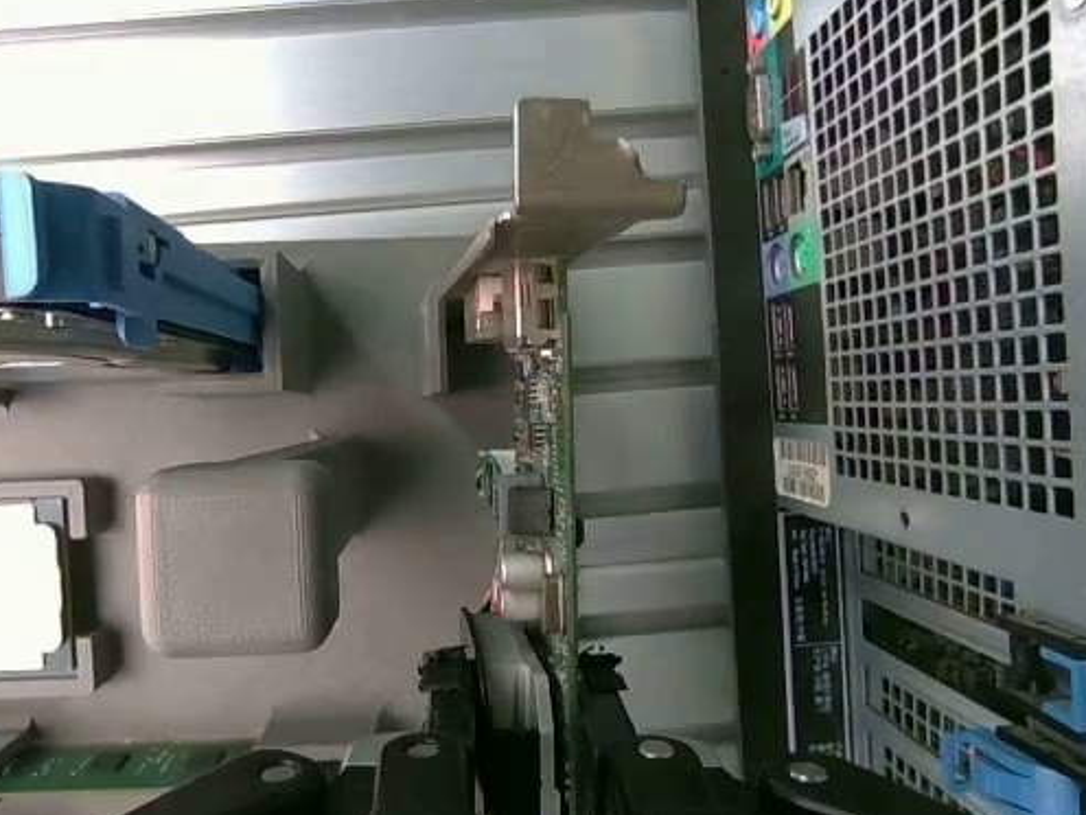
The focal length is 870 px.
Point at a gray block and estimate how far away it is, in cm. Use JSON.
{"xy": [233, 555], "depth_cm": 13.0}
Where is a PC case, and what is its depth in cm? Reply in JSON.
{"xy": [957, 272], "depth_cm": 16.1}
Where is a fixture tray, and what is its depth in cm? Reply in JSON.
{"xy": [364, 467], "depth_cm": 27.0}
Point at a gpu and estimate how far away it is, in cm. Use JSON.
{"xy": [535, 491], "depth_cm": 14.7}
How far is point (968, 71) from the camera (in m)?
0.155
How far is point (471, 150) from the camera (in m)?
0.272
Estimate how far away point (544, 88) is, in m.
0.271
